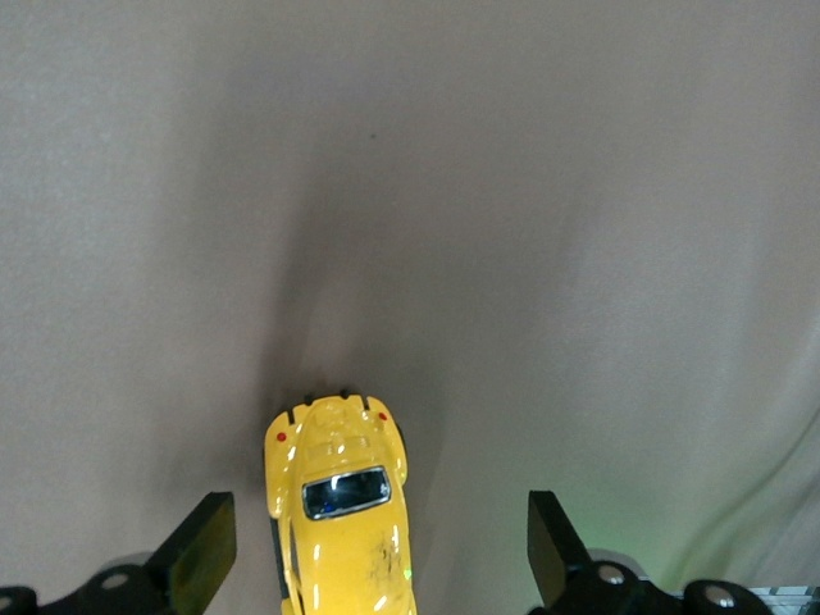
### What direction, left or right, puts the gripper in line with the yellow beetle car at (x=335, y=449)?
Left

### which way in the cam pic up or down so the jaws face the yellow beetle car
Up

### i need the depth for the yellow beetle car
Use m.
0.153 m

